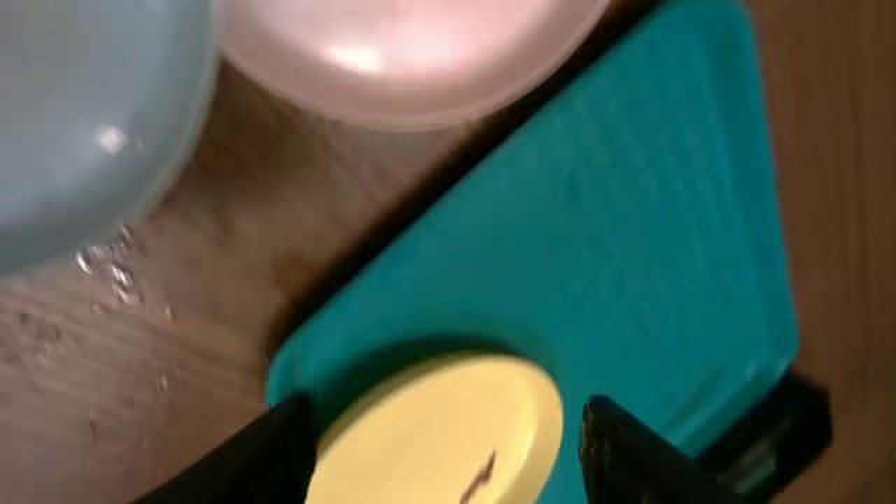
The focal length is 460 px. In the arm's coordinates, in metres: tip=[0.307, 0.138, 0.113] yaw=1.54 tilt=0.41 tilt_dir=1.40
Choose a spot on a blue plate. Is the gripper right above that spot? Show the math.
Blue plate: at (84, 133)
Where the gripper would land: (334, 202)
Error right in the picture ~ -0.076 m
Error up in the picture ~ 0.038 m
Picture right, in the arm's axes = (cos(yaw), sin(yaw)) = (cos(1.54), sin(1.54)) = (0.031, 1.000)
Picture up, in the arm's axes = (-sin(yaw), cos(yaw)) = (-1.000, 0.031)
Move = error right * picture right + error up * picture up = -0.076 * (0.031, 1.000) + 0.038 * (-1.000, 0.031) = (-0.040, -0.075) m
Target = tip + move = (0.307, 0.138) + (-0.040, -0.075) = (0.267, 0.063) m
Distance to move = sqrt((-0.040)**2 + (-0.075)**2) = 0.085 m
Lined up (within 0.02 m)? 0.085 >= 0.02, so no
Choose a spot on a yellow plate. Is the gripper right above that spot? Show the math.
Yellow plate: at (434, 427)
Where the gripper would land: (334, 202)
Error right in the picture ~ 0.042 m
Error up in the picture ~ -0.148 m
Picture right, in the arm's axes = (cos(yaw), sin(yaw)) = (cos(1.54), sin(1.54)) = (0.031, 1.000)
Picture up, in the arm's axes = (-sin(yaw), cos(yaw)) = (-1.000, 0.031)
Move = error right * picture right + error up * picture up = 0.042 * (0.031, 1.000) + (-0.148) * (-1.000, 0.031) = (0.149, 0.037) m
Target = tip + move = (0.307, 0.138) + (0.149, 0.037) = (0.456, 0.175) m
Distance to move = sqrt(0.149**2 + 0.037**2) = 0.154 m
Lined up (within 0.02 m)? 0.154 >= 0.02, so no
